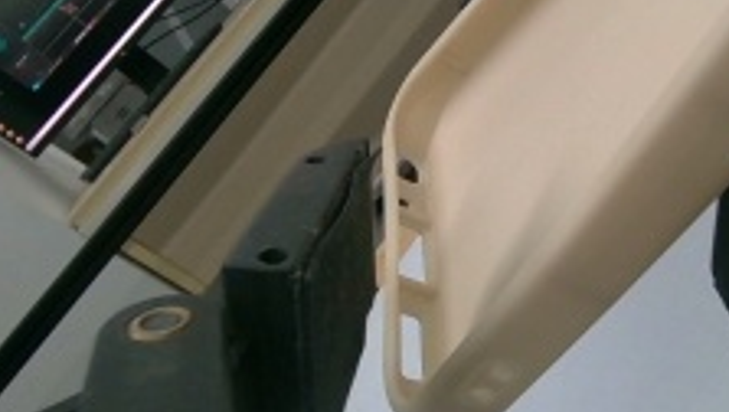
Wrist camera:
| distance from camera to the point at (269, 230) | 8.7 centimeters |
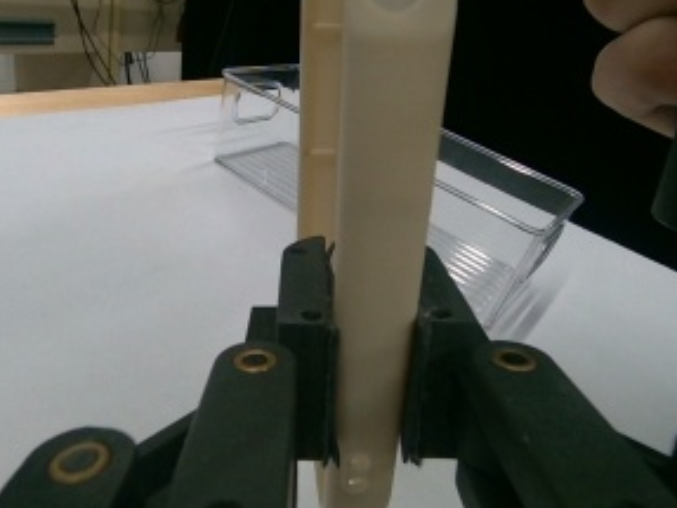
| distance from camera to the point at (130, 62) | 157.4 centimeters |
